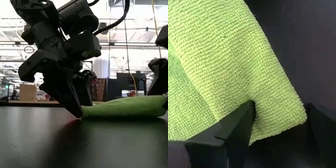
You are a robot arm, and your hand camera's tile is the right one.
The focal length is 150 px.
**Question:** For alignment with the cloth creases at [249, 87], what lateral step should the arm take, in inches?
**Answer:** 1 in to the left

